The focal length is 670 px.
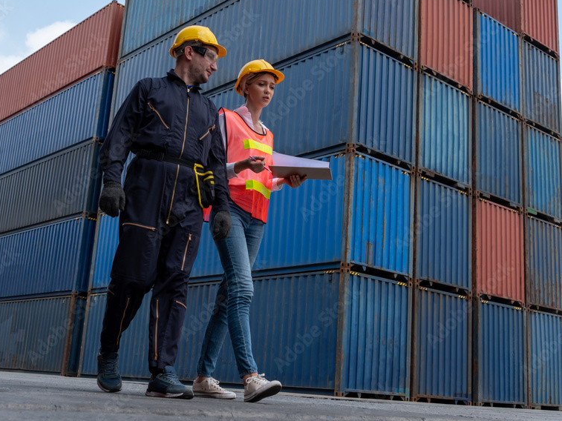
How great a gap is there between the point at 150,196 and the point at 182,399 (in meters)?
1.11

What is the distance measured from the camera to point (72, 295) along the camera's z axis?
52.2ft

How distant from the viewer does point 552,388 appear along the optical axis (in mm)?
13909

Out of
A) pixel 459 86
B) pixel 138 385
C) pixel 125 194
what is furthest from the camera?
pixel 459 86

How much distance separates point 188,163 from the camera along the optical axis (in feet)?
12.8

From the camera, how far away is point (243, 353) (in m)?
4.11

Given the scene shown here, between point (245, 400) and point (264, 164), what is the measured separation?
1.44 meters

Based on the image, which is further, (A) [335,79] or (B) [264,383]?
(A) [335,79]

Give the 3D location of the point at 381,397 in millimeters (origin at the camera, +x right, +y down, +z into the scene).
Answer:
(1601, 2977, 10745)

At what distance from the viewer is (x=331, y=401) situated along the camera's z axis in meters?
5.84

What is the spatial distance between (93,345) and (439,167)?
8.55 m

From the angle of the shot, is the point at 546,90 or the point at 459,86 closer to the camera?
the point at 459,86

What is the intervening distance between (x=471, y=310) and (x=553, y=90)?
6.52 meters

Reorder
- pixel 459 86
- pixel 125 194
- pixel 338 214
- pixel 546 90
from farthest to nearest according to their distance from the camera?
pixel 546 90, pixel 459 86, pixel 338 214, pixel 125 194

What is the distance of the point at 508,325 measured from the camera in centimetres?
1312

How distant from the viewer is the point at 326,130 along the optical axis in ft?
36.7

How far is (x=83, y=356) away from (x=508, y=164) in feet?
33.8

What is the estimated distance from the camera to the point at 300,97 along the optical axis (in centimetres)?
1182

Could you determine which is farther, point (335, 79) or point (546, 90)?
point (546, 90)

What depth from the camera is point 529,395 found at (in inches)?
522

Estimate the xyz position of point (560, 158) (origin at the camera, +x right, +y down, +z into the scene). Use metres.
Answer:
(6.42, -1.19, 15.58)

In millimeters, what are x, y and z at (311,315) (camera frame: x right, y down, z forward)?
(463, 1605, 10280)

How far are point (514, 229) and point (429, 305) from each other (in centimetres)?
345
